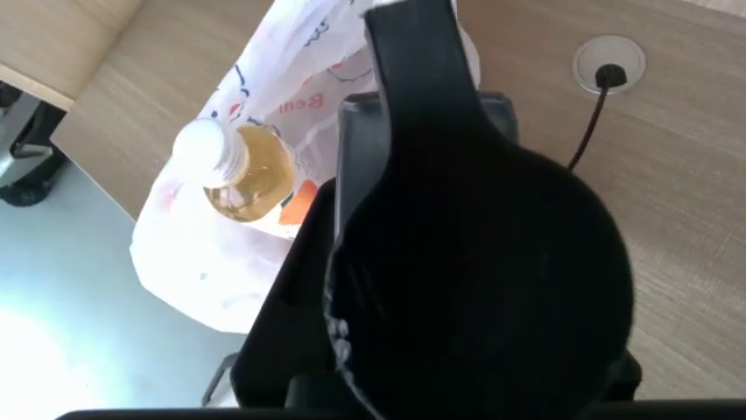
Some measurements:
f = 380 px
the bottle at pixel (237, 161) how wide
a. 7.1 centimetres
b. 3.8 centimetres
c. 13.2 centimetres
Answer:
a
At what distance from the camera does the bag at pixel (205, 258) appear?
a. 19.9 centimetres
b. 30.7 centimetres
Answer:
b
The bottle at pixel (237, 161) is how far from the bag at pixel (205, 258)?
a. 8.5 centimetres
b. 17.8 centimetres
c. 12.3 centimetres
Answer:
c
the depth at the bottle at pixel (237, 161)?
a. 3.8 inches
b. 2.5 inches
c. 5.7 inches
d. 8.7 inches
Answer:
d
